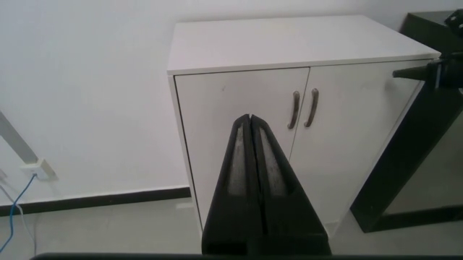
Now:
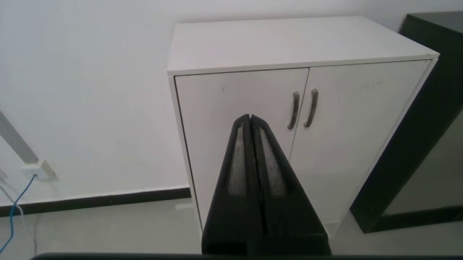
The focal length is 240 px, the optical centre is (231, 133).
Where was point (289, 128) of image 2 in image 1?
[289, 128]
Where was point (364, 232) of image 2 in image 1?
[364, 231]
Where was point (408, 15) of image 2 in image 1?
[409, 14]
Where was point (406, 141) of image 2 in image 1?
[406, 141]
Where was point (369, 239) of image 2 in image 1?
[369, 239]
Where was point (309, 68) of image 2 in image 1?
[309, 68]
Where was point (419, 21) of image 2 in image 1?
[419, 20]
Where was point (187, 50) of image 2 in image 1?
[186, 50]
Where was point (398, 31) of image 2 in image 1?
[399, 30]
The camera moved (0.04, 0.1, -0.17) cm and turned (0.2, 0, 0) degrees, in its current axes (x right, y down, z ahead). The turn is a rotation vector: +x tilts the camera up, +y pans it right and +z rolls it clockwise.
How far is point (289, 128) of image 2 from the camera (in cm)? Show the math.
In image 1: (289, 128)
Lens distortion: small
With the camera's turn undone = (289, 128) rotated by (-0.2, 0, 0) degrees = (289, 129)
Shift in y = 129 - 128 = 1 px, too small to triangulate
Estimated depth ≈ 53.6 cm
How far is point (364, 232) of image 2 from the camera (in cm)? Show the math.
In image 1: (364, 231)
Lens distortion: small
With the camera's turn undone = (364, 231) rotated by (-0.2, 0, 0) degrees = (364, 232)
Shift in x = 364 - 364 = 0 px, too small to triangulate
Estimated depth ≈ 101.0 cm
